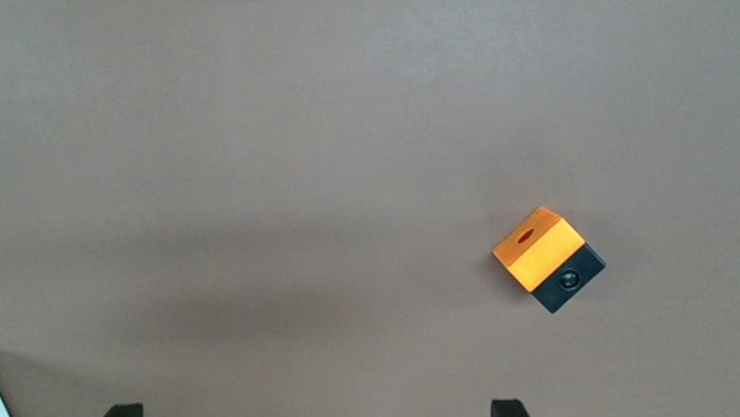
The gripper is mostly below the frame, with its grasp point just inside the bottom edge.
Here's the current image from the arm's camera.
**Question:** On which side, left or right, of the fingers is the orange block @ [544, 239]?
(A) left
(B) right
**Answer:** (B)

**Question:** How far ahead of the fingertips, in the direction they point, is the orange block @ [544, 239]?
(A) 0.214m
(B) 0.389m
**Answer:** (B)

